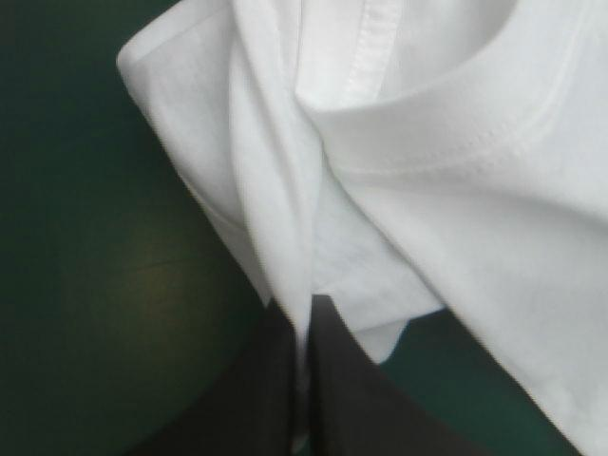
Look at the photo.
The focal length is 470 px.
What's the range from the camera to the point at x=120, y=58?
Roughly 15.3 cm.

Please estimate how far the point at x=167, y=379 lies from the point at x=33, y=104.
Roughly 11.0 cm.

Find the depth of the point at x=167, y=379.
Roughly 17.1 cm.

